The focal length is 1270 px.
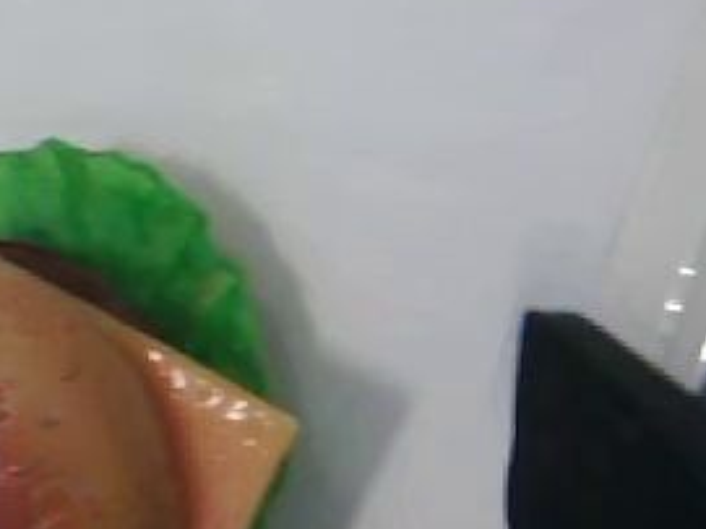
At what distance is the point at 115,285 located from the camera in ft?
0.914

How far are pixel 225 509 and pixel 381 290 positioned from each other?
0.225ft

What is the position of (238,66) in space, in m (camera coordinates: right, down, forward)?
(-0.026, -0.046, 0.294)

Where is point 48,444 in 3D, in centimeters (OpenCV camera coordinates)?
(-5.1, 3.0, 21.4)

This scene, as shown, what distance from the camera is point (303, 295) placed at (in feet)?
0.954

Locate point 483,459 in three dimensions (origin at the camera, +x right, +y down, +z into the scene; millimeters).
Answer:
(27, 41, 281)

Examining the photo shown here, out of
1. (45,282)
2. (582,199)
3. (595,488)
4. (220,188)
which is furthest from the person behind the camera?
(220,188)

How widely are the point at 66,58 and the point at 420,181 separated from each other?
3.69 inches

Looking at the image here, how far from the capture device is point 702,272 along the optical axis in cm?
25.6

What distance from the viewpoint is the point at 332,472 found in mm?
290

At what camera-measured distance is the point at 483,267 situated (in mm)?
280

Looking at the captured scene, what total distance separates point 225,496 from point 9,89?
12.7 cm

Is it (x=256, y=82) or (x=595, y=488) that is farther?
(x=256, y=82)

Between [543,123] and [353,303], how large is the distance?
5.7cm

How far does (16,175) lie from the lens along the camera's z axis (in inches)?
11.13

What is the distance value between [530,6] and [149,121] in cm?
9.2

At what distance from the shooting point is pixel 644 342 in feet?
0.866

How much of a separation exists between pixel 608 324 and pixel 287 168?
7.7 cm

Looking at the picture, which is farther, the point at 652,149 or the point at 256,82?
the point at 256,82

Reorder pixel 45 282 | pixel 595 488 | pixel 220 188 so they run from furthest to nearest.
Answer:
pixel 220 188 > pixel 45 282 > pixel 595 488

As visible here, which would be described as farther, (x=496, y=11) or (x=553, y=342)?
(x=496, y=11)

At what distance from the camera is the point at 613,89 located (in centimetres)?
27.2

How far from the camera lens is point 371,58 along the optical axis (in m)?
0.285
